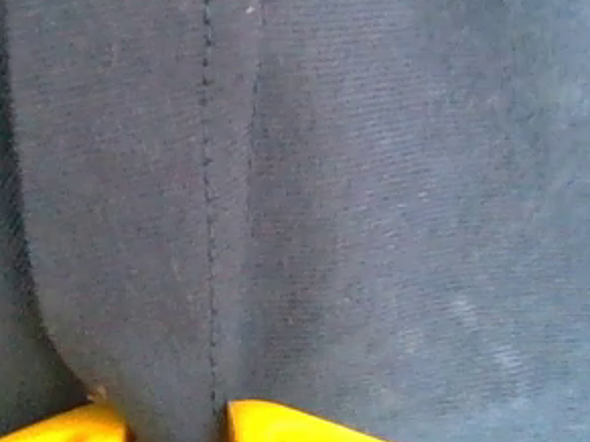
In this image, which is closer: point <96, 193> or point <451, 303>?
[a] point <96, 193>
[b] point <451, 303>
a
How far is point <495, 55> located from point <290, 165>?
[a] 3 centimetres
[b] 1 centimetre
a
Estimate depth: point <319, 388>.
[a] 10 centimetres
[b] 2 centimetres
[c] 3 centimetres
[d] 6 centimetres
a
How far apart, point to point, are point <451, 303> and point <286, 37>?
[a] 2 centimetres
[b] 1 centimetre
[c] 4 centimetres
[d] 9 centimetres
c
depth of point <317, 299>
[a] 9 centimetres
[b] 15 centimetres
a
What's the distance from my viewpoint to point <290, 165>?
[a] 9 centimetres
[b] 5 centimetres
a
